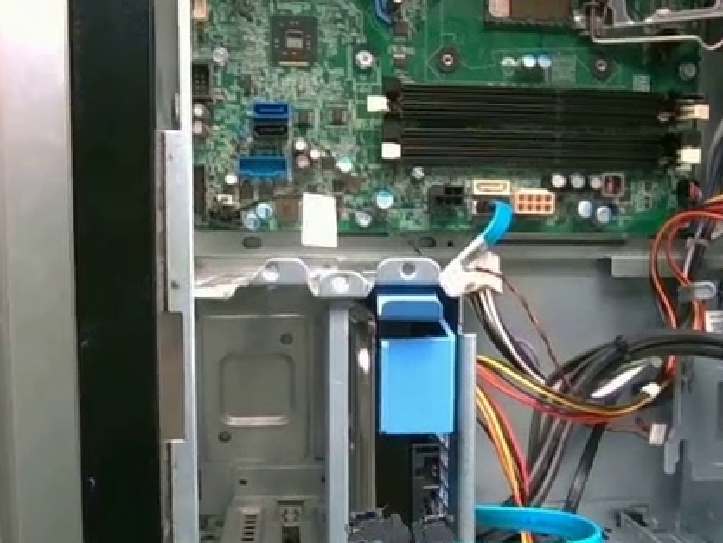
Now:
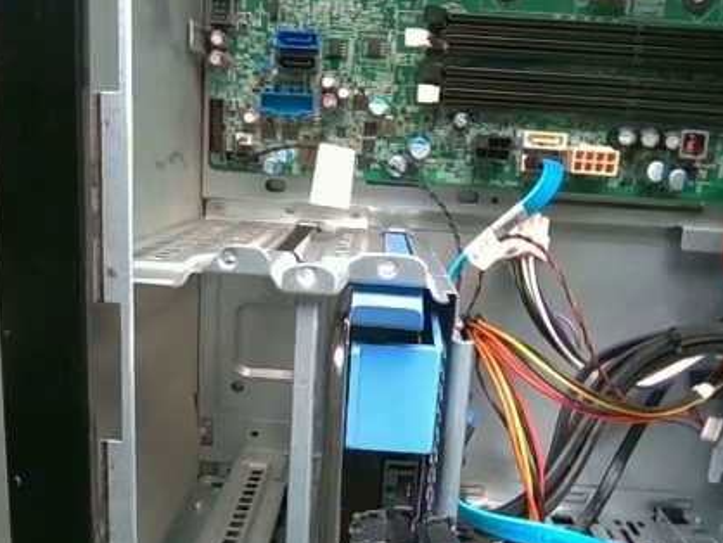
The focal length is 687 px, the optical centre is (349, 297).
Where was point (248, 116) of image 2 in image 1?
[229, 178]
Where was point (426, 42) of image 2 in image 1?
[385, 107]
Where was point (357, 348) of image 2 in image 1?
[385, 342]
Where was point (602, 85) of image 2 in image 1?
[533, 139]
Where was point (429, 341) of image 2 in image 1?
[442, 334]
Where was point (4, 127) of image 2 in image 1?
[85, 160]
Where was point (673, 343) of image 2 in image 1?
[621, 350]
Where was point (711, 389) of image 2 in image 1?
[657, 389]
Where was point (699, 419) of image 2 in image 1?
[645, 427]
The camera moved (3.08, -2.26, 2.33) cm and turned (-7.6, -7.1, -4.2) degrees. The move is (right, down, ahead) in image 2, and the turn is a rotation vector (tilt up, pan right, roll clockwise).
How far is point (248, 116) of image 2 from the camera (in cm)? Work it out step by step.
Same point in image 1: (229, 178)
Lens distortion: small
With the camera's turn undone = (229, 178) rotated by (7.6, 7.1, 4.2) degrees = (325, 78)
Parallax in x = 325 − 248 = 77 px
Pixels from centre = 325 − 349 = -24 px
Depth = (focal length × move right − pixels from centre × move ahead) / parallax = (687 × 3.08 − (-24) × 2.33) / 77 = (2115.96 − (-55.92)) / 77 = 2171.88 / 77 = 28.2 cm
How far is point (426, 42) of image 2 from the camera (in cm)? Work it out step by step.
Same point in image 1: (385, 107)
Lens distortion: small
With the camera's turn undone = (385, 107) rotated by (7.6, 7.1, 4.2) degrees = (494, 7)
Parallax in x = 494 − 426 = 68 px
Pixels from centre = 494 − 349 = 145 px
Depth = (focal length × move right − pixels from centre × move ahead) / parallax = (687 × 3.08 − 145 × 2.33) / 68 = (2115.96 − 337.85) / 68 = 1778.11 / 68 = 26.1 cm
